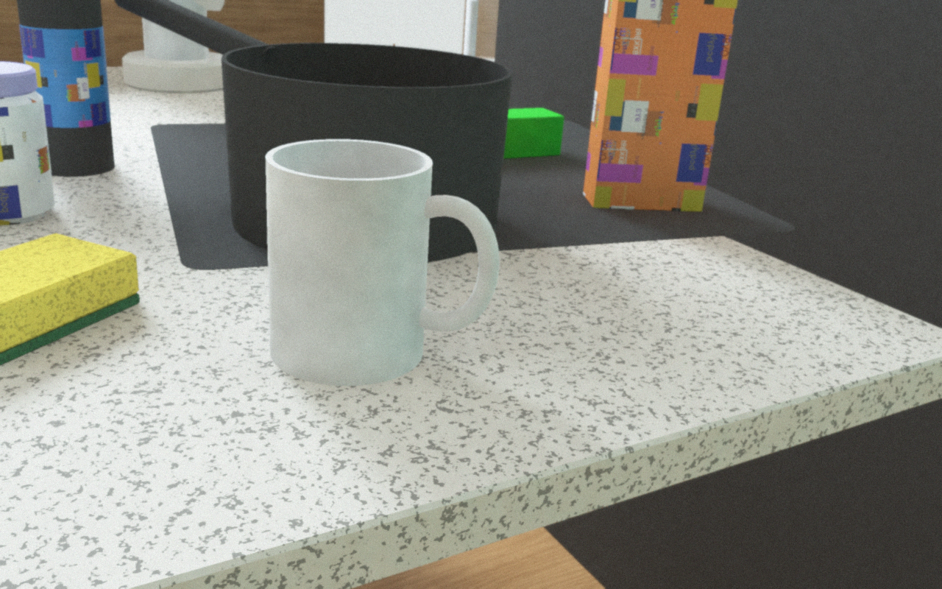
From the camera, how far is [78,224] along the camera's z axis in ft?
2.036

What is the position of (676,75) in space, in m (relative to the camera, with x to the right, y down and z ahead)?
(0.161, -0.171, 0.702)

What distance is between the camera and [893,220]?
3.047 feet

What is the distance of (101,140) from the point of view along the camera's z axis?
2.395 ft

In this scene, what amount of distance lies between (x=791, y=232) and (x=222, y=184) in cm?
65.4

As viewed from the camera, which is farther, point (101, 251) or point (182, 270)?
point (182, 270)

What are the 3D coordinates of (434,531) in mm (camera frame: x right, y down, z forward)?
(-14, 93, 353)

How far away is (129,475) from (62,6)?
466mm

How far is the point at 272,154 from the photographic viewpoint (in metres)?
0.427

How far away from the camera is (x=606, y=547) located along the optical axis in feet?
4.764

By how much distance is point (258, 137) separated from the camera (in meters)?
0.569

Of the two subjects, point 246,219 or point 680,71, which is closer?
point 246,219

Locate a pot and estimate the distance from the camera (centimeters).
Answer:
(354, 113), 54.1 centimeters

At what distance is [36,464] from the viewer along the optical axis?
35.6 cm

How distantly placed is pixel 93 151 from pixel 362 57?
231 mm

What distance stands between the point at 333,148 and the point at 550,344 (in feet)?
0.510

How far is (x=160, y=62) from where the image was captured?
41.65 inches
